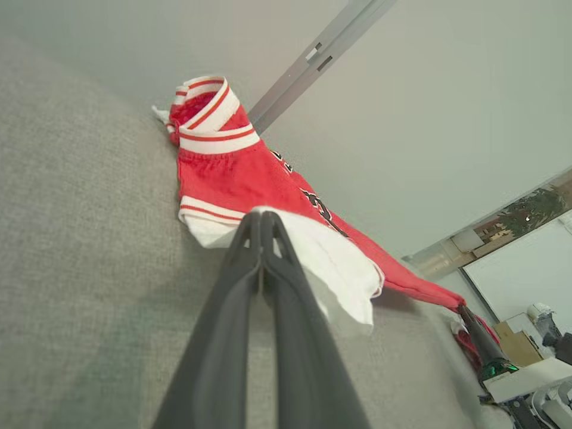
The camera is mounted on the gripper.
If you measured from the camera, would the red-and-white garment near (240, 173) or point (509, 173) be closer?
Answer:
The red-and-white garment near (240, 173) is nearer.
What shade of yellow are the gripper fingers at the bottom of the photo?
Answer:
They're dark grey, not yellow.
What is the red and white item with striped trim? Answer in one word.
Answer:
Garment
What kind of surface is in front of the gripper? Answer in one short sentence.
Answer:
It is a flat grey surface that looks like fabric.
